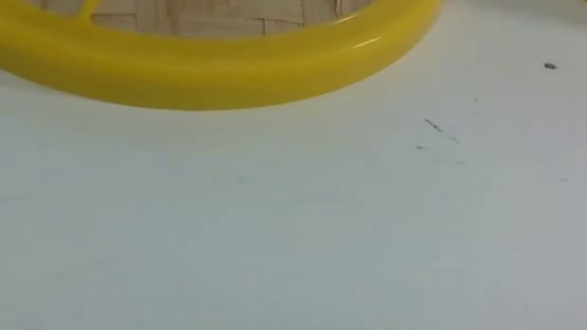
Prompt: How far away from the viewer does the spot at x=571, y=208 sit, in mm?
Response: Around 324 mm

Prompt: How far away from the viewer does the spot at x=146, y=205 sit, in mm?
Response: Around 296 mm

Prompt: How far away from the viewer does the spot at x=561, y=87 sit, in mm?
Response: Around 373 mm

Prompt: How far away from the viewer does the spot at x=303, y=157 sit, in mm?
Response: Around 323 mm

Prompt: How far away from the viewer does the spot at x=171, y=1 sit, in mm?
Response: Around 322 mm

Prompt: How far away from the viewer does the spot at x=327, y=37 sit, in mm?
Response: Around 331 mm

